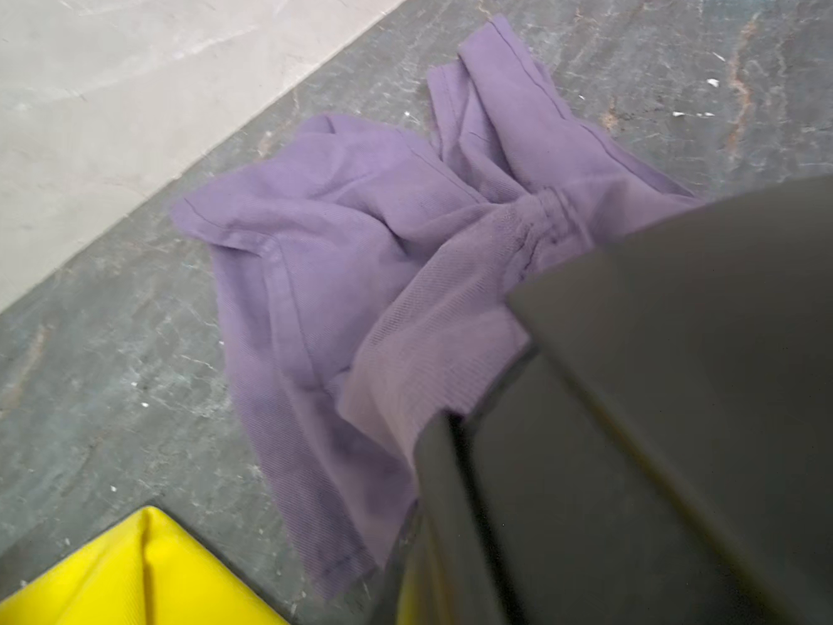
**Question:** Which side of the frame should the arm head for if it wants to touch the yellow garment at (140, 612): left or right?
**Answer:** left

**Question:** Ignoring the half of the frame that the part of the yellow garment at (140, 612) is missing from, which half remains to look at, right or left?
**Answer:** left

